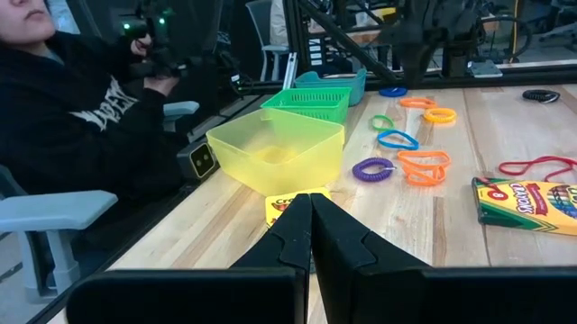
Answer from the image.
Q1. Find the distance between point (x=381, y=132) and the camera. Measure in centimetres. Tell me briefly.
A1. Point (x=381, y=132) has a depth from the camera of 49.7 cm.

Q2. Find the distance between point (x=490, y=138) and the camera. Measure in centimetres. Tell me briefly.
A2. Point (x=490, y=138) has a depth from the camera of 43.1 cm.

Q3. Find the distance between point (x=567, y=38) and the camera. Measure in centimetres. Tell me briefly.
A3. Point (x=567, y=38) has a depth from the camera of 333.2 cm.

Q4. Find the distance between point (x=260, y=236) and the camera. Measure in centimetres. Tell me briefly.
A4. Point (x=260, y=236) has a depth from the camera of 32.4 cm.

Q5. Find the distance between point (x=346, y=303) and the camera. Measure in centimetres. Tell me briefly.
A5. Point (x=346, y=303) has a depth from the camera of 6.7 cm.

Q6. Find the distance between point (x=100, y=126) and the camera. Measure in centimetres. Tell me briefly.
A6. Point (x=100, y=126) has a depth from the camera of 56.3 cm.

